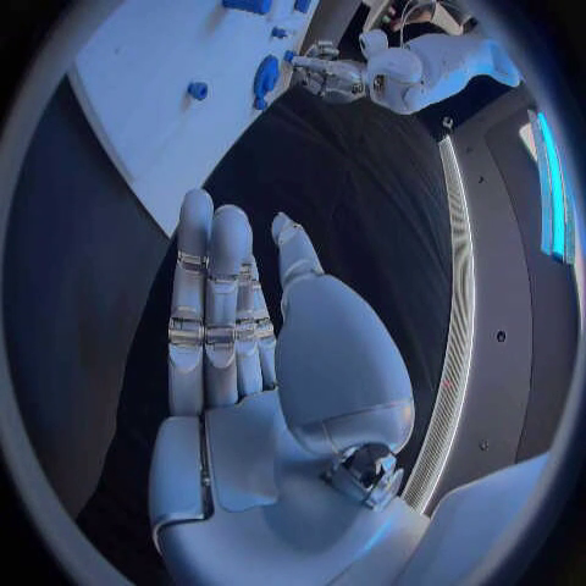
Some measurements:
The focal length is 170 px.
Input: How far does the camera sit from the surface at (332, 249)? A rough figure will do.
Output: About 0.66 metres
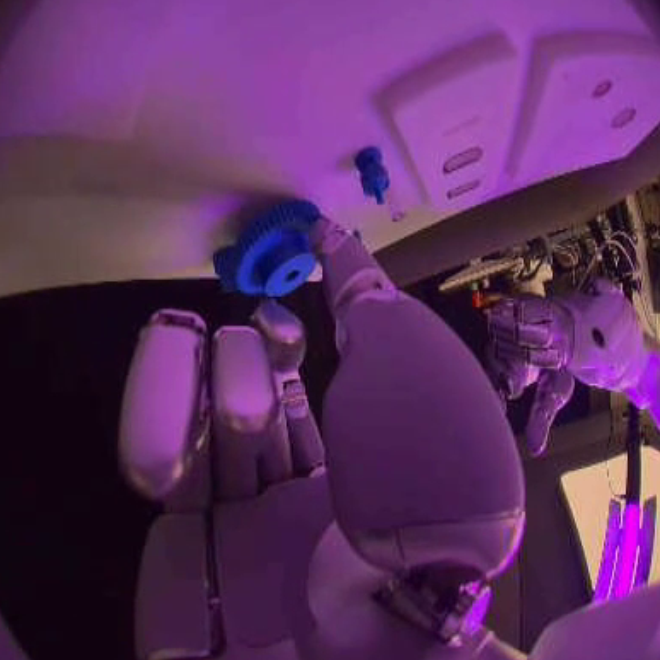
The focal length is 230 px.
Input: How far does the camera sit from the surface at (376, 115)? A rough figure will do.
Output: About 0.08 metres
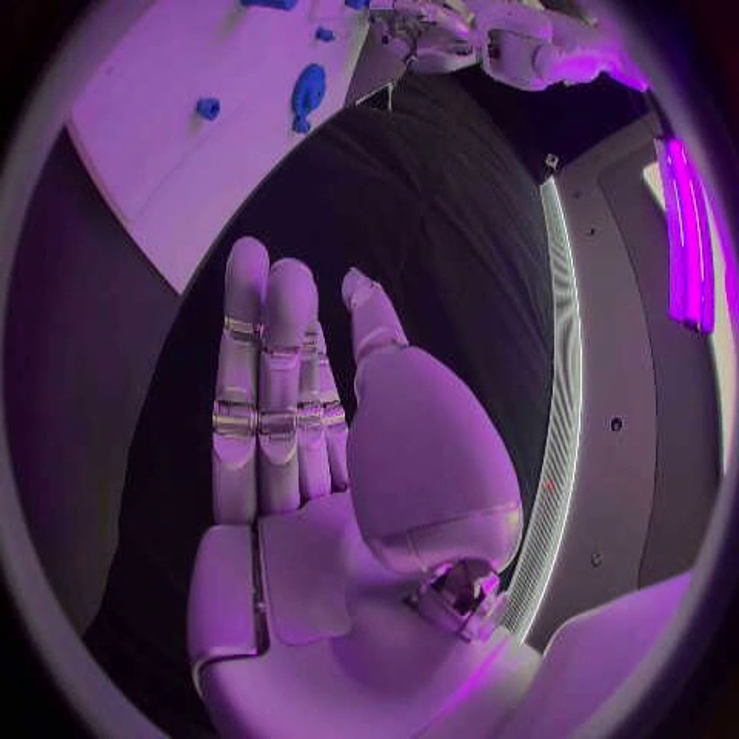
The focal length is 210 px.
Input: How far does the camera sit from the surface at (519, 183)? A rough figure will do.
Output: About 1.28 metres
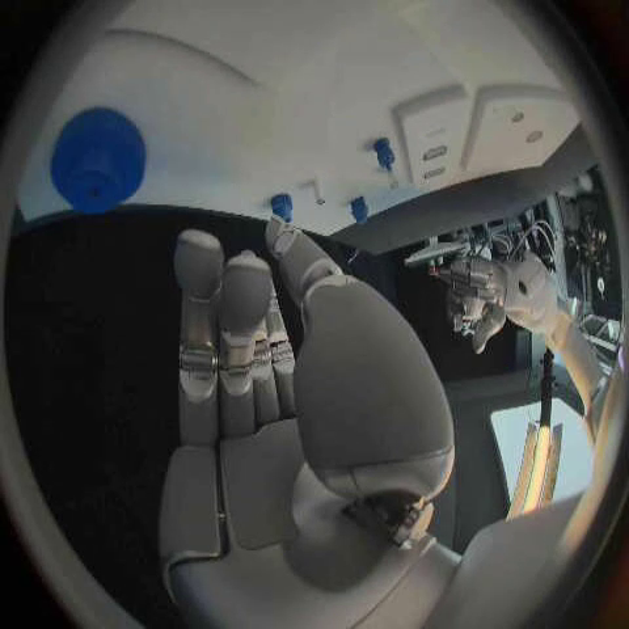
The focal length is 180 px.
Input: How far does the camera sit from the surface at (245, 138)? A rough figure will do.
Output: About 0.09 metres
